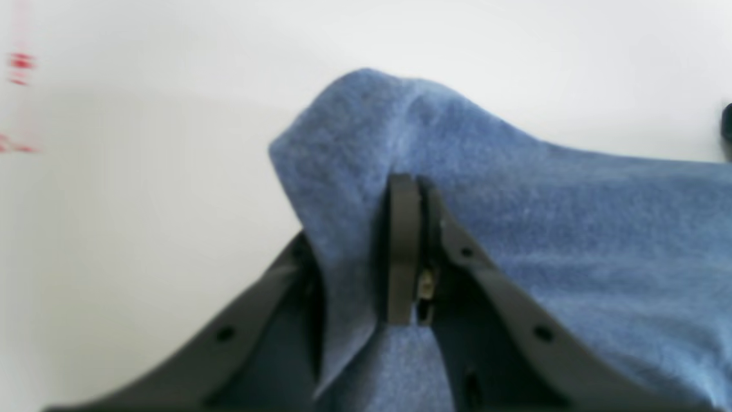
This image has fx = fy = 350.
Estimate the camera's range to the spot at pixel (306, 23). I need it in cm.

It's about 19.7cm away.

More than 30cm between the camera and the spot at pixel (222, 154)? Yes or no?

no

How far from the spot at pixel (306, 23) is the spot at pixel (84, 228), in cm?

15.2cm

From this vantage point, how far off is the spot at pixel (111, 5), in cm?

Its depth is about 18.1cm.

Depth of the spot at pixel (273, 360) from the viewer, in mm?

66mm from the camera.

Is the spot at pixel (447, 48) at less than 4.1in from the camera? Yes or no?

no

